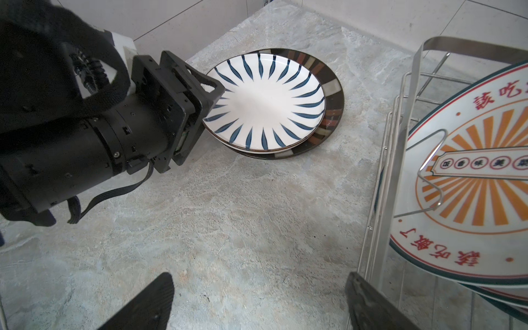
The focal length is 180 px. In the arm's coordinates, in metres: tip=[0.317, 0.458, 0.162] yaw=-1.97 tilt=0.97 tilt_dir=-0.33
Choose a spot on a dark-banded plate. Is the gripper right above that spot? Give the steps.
Dark-banded plate: at (332, 94)
Going straight down, the gripper lands at: (263, 285)
Error right in the picture ≈ 0.120 m
Error up in the picture ≈ 0.249 m
Picture right, in the arm's axes = (cos(yaw), sin(yaw)) = (cos(-1.97), sin(-1.97)) = (-0.389, -0.921)
Picture up, in the arm's axes = (-sin(yaw), cos(yaw)) = (0.921, -0.389)
Move = error right * picture right + error up * picture up = 0.120 * (-0.389, -0.921) + 0.249 * (0.921, -0.389) = (0.183, -0.207) m
Goal = tip + move = (0.317, 0.458) + (0.183, -0.207) = (0.500, 0.251) m
Distance to move = sqrt(0.183^2 + (-0.207)^2) = 0.276 m
Lined up (within 0.02 m)? 0.276 >= 0.02, so no
